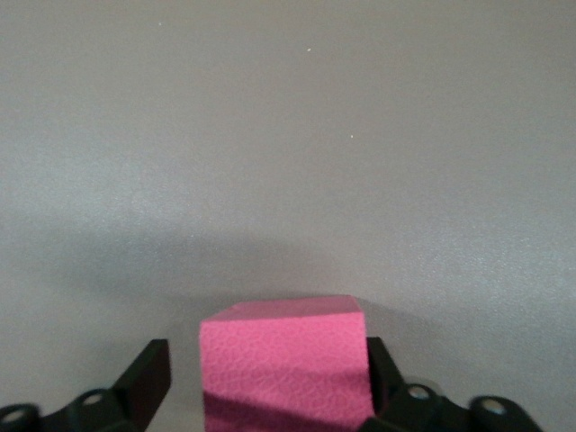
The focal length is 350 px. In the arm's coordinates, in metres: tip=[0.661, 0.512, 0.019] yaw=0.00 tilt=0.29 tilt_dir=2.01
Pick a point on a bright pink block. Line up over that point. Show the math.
Bright pink block: pixel (283, 360)
Where the gripper would land: (267, 344)
Offset right in the image ≈ 0.014 m
Offset up in the image ≈ 0.003 m
Image right, in the arm's axes = (cos(yaw), sin(yaw)) = (cos(0.00), sin(0.00)) = (1.000, 0.000)
Image up, in the arm's axes = (-sin(yaw), cos(yaw)) = (0.000, 1.000)
Move = offset right × image right + offset up × image up = 0.014 × (1.000, 0.000) + 0.003 × (0.000, 1.000) = (0.014, 0.003) m
New position = tip + move = (0.661, 0.512) + (0.014, 0.003) = (0.675, 0.515) m
Length of the move = √(0.014² + 0.003²) = 0.014 m
Lined up already (within 0.02 m)? 0.014 < 0.02, so yes
